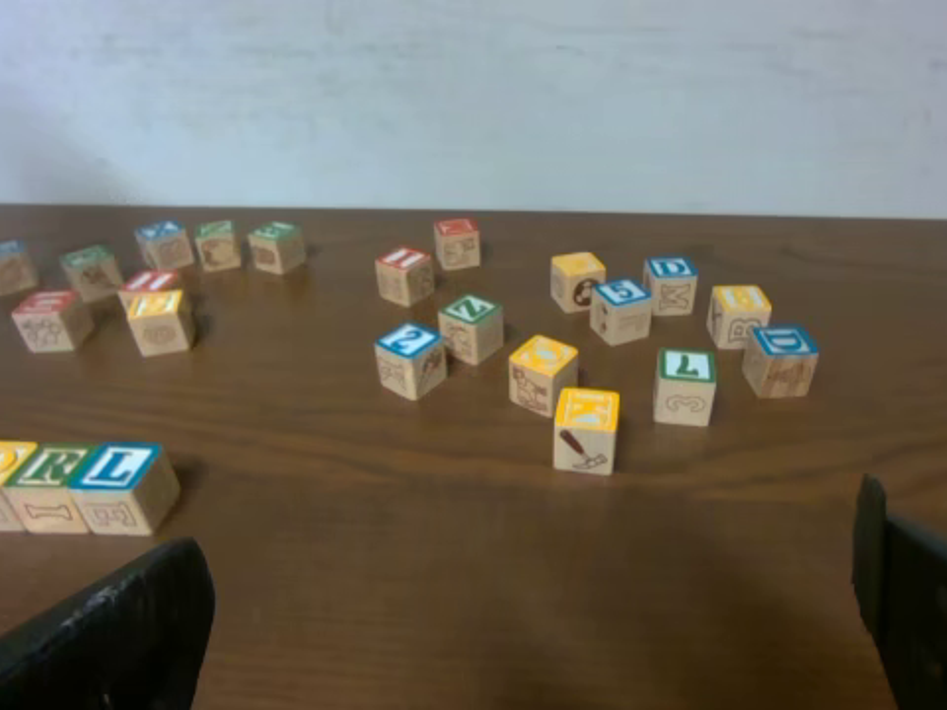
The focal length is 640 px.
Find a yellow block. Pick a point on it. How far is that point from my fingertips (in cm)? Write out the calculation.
Where the fingertips would meet: at (517, 587), depth ≈ 9.5 cm
Yellow block: at (588, 407), depth ≈ 31.8 cm
Ahead = object depth − fingertip depth = 31.8 − 9.5 = 22.3 cm
Right of the fingertips ≈ 3.5 cm
Down from the fingertips ≈ -0.7 cm
Total distance = √(ahead² + right² + down²) = √(22.3² + 3.5² + (-0.7)²) = 22.6 cm
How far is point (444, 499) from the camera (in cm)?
31.1
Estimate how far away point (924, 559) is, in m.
0.08
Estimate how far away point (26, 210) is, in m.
0.64
